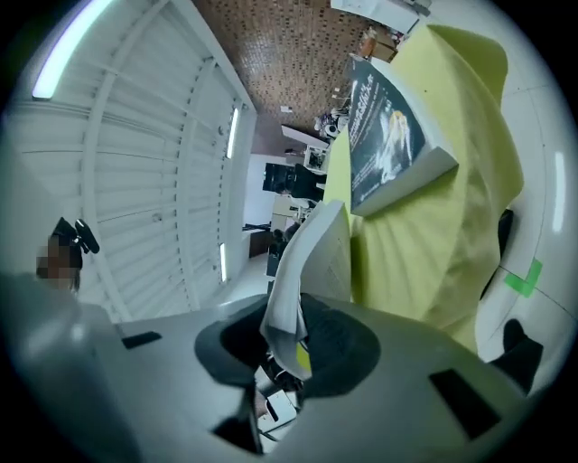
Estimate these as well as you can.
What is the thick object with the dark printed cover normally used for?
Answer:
It is a book, which is normally used for reading.
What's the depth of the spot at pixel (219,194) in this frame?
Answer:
I'd estimate 3.54 m.
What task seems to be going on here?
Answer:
The gripper seems to be picking up or placing a book at a cloth-covered table.
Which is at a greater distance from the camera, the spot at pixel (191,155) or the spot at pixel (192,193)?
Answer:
The spot at pixel (192,193), by depth.
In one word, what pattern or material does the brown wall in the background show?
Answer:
Brick
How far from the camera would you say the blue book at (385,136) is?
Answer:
It's roughly 0.13 m from the lens.
